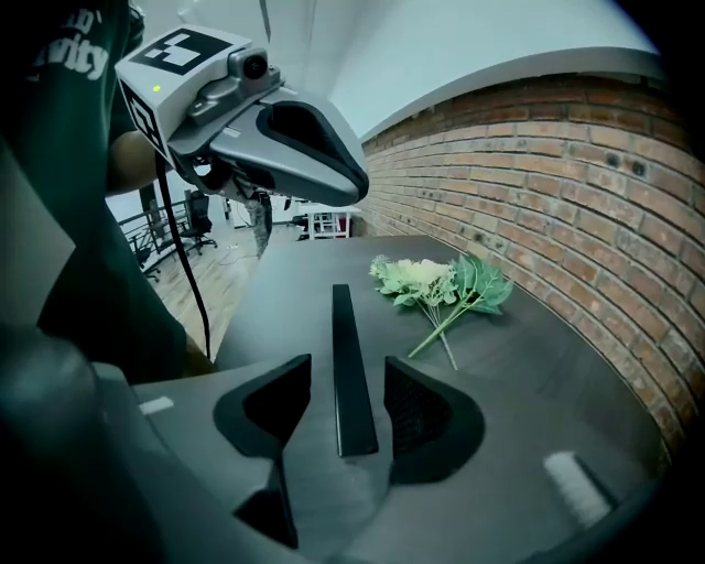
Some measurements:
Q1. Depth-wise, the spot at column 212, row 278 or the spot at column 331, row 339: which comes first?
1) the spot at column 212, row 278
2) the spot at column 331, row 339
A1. 2

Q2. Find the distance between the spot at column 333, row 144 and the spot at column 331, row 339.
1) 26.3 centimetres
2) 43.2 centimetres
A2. 1

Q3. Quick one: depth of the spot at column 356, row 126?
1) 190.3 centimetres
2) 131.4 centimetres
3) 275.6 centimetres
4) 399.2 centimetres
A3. 2

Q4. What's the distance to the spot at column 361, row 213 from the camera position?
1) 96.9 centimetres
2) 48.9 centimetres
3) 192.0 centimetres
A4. 3

